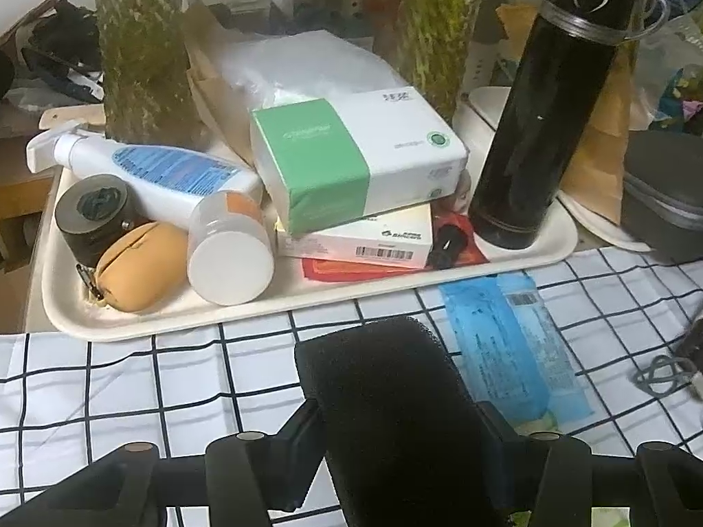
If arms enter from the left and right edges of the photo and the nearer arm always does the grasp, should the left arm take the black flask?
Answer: no
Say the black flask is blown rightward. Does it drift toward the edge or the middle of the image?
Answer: the edge
